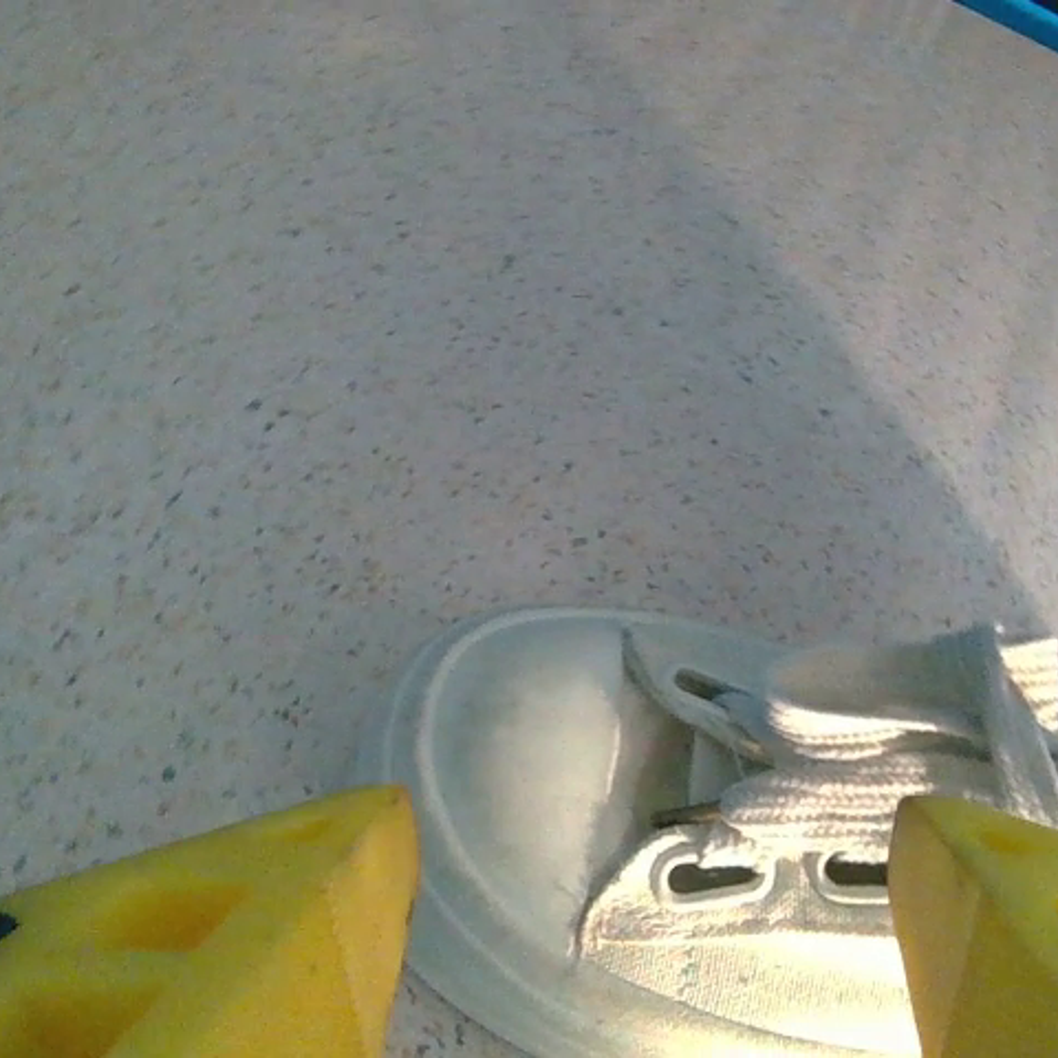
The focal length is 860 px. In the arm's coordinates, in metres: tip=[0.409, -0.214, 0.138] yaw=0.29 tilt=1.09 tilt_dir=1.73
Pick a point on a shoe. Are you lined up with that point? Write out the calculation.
Shoe: at (521, 761)
Spot straight below the gripper: (549, 955)
Error right in the picture ≈ -0.010 m
Error up in the picture ≈ 0.033 m
Picture right, in the arm's axes = (cos(yaw), sin(yaw)) = (cos(0.29), sin(0.29)) = (0.958, 0.286)
Picture up, in the arm's axes = (-sin(yaw), cos(yaw)) = (-0.286, 0.958)
Move = error right × picture right + error up × picture up = -0.010 × (0.958, 0.286) + 0.033 × (-0.286, 0.958) = (-0.019, 0.029) m
New position = tip + move = (0.409, -0.214) + (-0.019, 0.029) = (0.390, -0.185) m
Length of the move = √((-0.019)² + 0.029²) = 0.035 m
Lined up (within 0.02 m)? 0.035 ≥ 0.02, so no
